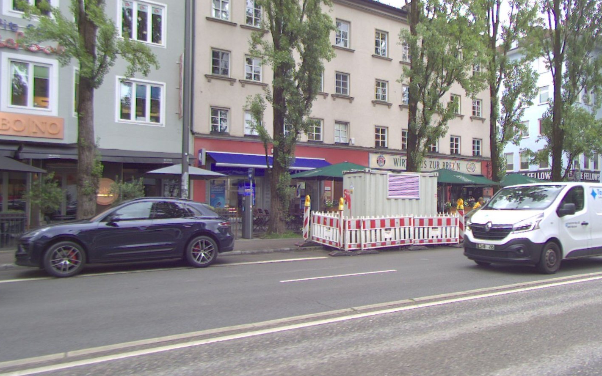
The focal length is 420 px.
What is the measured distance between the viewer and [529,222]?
865 centimetres

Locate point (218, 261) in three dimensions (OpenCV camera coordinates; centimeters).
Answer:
(-203, 176, 1045)

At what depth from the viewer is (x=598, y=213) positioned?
9.39 metres

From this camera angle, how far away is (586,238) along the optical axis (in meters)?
9.13

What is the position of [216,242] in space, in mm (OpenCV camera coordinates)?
(-2064, 1288, 10381)

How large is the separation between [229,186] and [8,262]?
20774 mm

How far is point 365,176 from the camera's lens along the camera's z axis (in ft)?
43.2

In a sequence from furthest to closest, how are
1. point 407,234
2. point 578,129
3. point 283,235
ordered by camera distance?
1. point 578,129
2. point 283,235
3. point 407,234

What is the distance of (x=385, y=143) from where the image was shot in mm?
27641

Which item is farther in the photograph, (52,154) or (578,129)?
(578,129)

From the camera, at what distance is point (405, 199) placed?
13922mm

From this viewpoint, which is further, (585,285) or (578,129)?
(578,129)

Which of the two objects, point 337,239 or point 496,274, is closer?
point 496,274

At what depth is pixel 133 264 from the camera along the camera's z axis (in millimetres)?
9980

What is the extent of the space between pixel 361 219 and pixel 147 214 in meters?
6.21

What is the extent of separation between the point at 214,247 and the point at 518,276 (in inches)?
266

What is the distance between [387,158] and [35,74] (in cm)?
1953

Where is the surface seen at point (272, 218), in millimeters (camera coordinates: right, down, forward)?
(-1128, 1174, 17040)

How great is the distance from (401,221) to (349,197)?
1.88 meters

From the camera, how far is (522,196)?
10.9 m

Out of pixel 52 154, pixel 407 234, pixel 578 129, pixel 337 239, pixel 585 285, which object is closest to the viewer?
pixel 585 285

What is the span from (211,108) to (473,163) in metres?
19.7

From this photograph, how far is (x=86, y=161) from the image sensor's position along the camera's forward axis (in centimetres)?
1407
